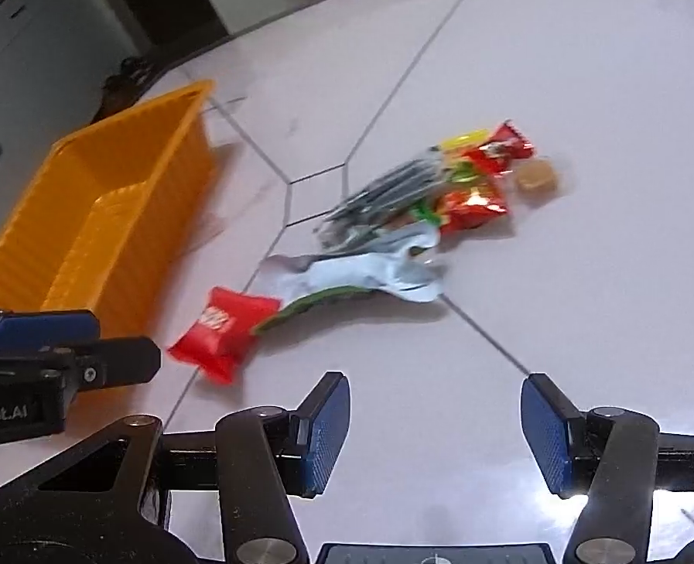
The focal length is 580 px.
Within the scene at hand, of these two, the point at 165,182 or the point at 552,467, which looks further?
the point at 165,182

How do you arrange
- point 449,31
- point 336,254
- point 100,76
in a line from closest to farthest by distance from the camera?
point 336,254, point 449,31, point 100,76

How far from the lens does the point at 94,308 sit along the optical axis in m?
0.319

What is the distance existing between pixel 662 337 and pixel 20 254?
0.506 metres

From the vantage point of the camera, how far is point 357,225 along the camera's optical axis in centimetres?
33.0

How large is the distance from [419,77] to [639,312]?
0.913ft

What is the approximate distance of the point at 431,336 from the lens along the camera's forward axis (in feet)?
0.960

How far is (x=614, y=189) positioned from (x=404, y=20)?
319mm

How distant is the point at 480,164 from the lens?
32.5 centimetres

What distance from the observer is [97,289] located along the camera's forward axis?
12.93 inches

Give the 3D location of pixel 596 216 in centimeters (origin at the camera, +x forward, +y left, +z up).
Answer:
(29.0, -13.4, 3.5)

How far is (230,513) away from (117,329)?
31.2 centimetres

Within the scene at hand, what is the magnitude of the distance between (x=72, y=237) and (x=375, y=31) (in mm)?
358

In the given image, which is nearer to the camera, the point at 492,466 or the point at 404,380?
the point at 492,466

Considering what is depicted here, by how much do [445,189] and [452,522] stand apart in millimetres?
181

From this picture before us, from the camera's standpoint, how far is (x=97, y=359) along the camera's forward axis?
0.206 meters

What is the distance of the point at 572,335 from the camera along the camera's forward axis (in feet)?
0.843

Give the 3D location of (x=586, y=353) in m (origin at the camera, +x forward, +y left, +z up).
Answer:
(0.249, -0.109, -0.034)

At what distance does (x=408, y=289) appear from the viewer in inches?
11.64

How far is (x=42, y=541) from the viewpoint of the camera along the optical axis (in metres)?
0.058

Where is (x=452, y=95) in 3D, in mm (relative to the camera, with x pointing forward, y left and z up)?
(411, -77, 139)

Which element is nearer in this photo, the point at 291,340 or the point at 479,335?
the point at 479,335

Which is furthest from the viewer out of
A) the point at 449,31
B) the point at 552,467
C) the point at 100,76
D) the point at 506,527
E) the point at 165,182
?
the point at 100,76
